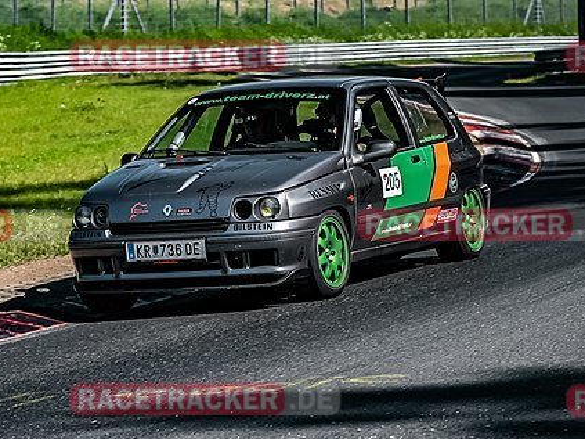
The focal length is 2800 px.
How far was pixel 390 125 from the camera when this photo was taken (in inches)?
841

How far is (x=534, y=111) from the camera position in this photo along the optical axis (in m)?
50.1

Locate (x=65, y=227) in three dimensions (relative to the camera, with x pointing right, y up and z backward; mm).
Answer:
(-2358, -86, -29084)

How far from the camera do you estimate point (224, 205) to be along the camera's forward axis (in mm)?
18326

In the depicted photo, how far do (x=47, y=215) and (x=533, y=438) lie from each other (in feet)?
64.5

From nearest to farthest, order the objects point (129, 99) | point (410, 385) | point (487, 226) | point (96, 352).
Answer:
point (410, 385)
point (96, 352)
point (487, 226)
point (129, 99)

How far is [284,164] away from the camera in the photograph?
19.3 m

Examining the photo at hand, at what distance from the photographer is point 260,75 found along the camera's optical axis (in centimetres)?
7532

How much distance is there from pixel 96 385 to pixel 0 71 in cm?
5480

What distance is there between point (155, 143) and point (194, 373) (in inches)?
249

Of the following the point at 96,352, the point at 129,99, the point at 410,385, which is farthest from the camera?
the point at 129,99

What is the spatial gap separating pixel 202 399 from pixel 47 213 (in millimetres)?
17576

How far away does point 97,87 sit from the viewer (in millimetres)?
68314

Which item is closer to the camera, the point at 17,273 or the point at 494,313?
the point at 494,313

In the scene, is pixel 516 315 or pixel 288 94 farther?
pixel 288 94

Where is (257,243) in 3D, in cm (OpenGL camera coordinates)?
(-22, -15, -1808)

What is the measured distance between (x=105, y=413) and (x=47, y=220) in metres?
16.7

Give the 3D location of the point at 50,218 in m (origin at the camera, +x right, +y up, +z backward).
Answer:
(-2.65, 0.02, -30.69)

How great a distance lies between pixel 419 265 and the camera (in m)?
22.2

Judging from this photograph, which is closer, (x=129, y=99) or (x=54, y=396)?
(x=54, y=396)

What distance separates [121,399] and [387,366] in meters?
1.54

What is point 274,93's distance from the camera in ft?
68.4

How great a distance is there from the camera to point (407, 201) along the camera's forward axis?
2073 cm
